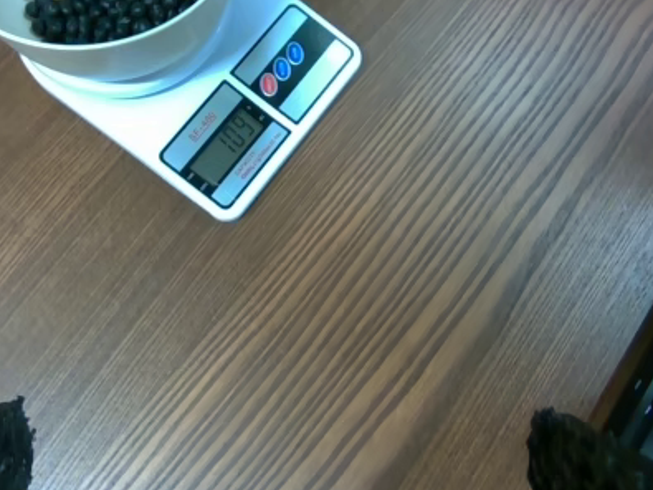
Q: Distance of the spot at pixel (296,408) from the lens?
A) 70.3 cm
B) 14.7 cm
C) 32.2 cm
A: C
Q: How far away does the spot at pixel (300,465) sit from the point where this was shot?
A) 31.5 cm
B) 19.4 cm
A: A
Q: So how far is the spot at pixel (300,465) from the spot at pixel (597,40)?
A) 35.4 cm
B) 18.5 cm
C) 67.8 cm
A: A
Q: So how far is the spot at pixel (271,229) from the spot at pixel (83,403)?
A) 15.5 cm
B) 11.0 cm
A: A
